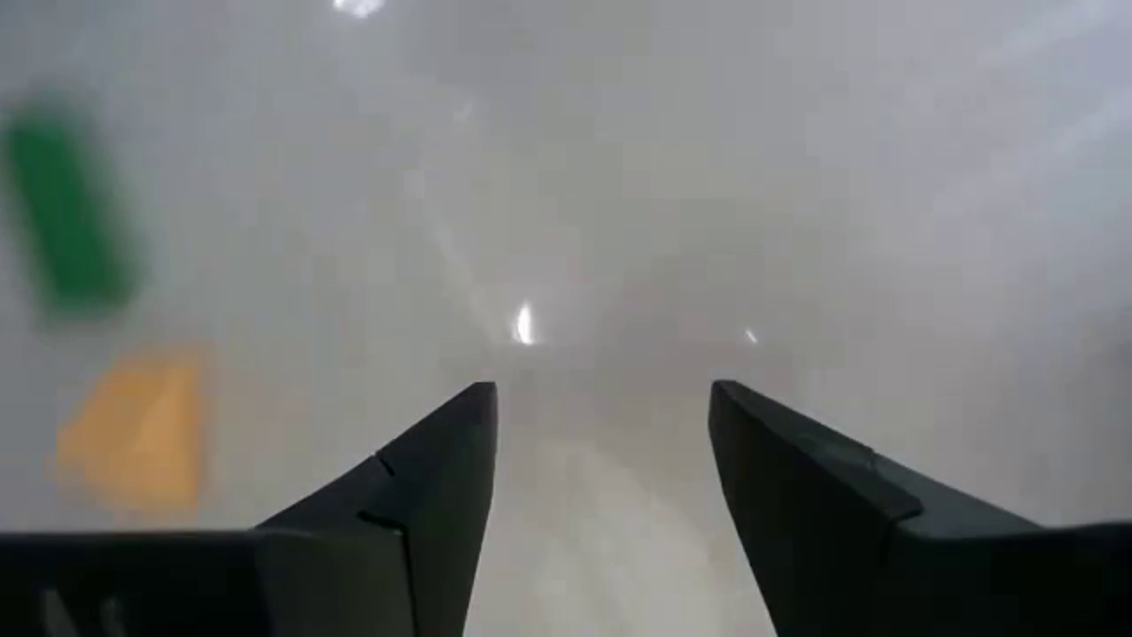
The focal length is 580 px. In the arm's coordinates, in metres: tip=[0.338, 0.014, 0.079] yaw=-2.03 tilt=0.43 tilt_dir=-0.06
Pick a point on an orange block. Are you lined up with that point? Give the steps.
Orange block: at (144, 425)
Going straight down, the gripper lands at: (641, 378)
Error right in the image ~ -0.188 m
Error up in the image ~ -0.021 m
Image right, in the arm's axes = (cos(yaw), sin(yaw)) = (cos(-2.03), sin(-2.03)) = (-0.443, -0.896)
Image up, in the arm's axes = (-sin(yaw), cos(yaw)) = (0.896, -0.443)
Move = error right * image right + error up * image up = -0.188 * (-0.443, -0.896) + (-0.021) * (0.896, -0.443) = (0.064, 0.178) m
New position = tip + move = (0.338, 0.014) + (0.064, 0.178) = (0.402, 0.192) m
Length of the move = sqrt(0.064**2 + 0.178**2) = 0.189 m
Lined up (within 0.02 m)? 0.189 >= 0.02, so no
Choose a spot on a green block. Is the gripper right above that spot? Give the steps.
Green block: at (66, 211)
Going straight down, the gripper lands at: (641, 378)
Error right in the image ~ -0.226 m
Error up in the image ~ 0.064 m
Image right, in the arm's axes = (cos(yaw), sin(yaw)) = (cos(-2.03), sin(-2.03)) = (-0.443, -0.896)
Image up, in the arm's axes = (-sin(yaw), cos(yaw)) = (0.896, -0.443)
Move = error right * image right + error up * image up = -0.226 * (-0.443, -0.896) + 0.064 * (0.896, -0.443) = (0.157, 0.174) m
New position = tip + move = (0.338, 0.014) + (0.157, 0.174) = (0.495, 0.188) m
Length of the move = sqrt(0.157**2 + 0.174**2) = 0.234 m
Lined up (within 0.02 m)? 0.234 >= 0.02, so no
